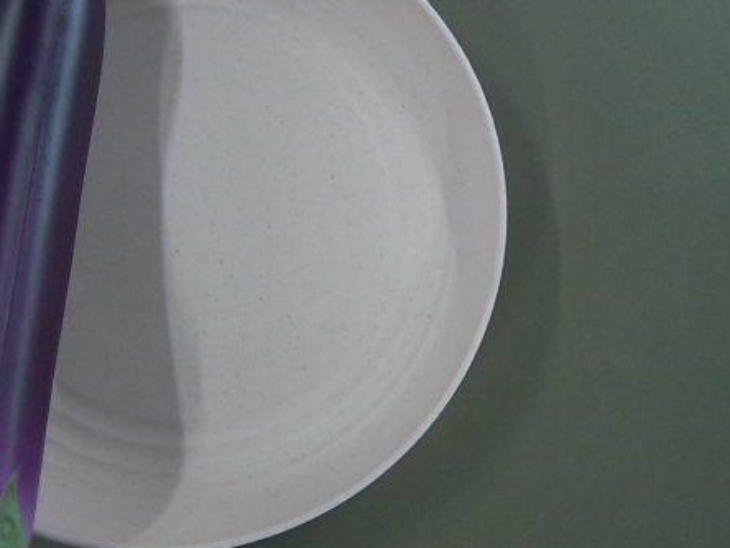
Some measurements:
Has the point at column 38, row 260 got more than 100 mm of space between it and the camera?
Yes
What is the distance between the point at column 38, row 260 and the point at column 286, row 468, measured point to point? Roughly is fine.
Roughly 110 mm
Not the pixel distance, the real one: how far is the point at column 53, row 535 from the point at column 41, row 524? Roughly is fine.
Roughly 5 mm
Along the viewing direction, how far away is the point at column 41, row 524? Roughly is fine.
Roughly 260 mm
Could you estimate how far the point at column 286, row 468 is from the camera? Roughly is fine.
Roughly 280 mm
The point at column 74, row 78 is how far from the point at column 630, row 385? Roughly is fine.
Roughly 231 mm
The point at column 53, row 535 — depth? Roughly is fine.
Roughly 259 mm
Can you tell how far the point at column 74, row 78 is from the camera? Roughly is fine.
Roughly 264 mm
